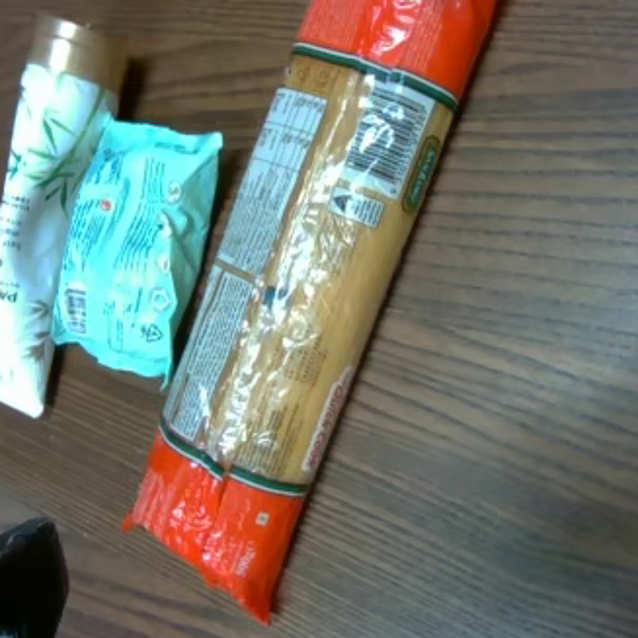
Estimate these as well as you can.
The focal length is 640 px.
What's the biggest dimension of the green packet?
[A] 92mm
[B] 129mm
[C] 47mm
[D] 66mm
[B] 129mm
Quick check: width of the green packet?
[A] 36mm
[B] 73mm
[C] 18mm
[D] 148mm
[B] 73mm
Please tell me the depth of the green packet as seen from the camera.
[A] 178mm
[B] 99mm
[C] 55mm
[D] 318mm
[D] 318mm
